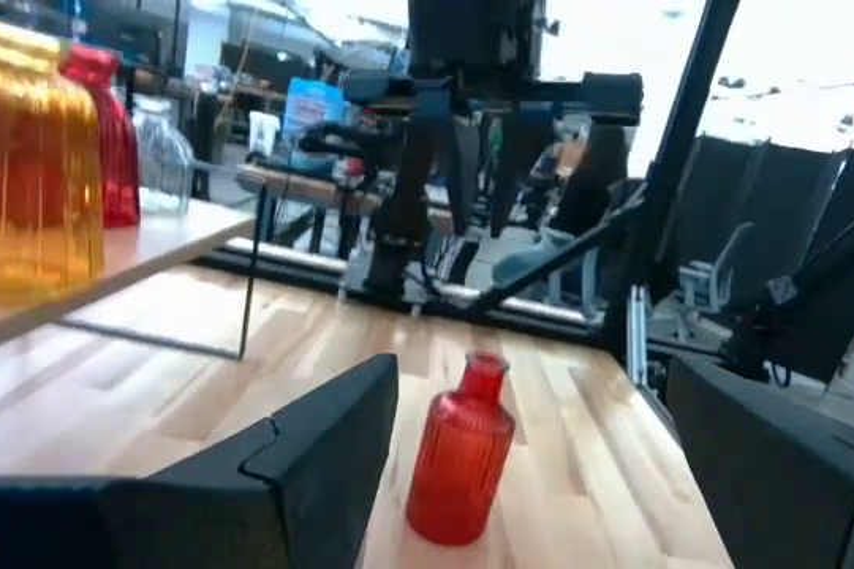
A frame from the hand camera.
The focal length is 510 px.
Question: To shrink the gap between the red vase located at (470, 425) and the yellow vase located at (41, 143), which way in the picture should the red vase located at (470, 425) be slid, left or right?
Answer: left

Question: If the photo were cut vertically halfway between the yellow vase located at (41, 143) and the red vase located at (470, 425), would the red vase located at (470, 425) be on the left or right piece?
Answer: right

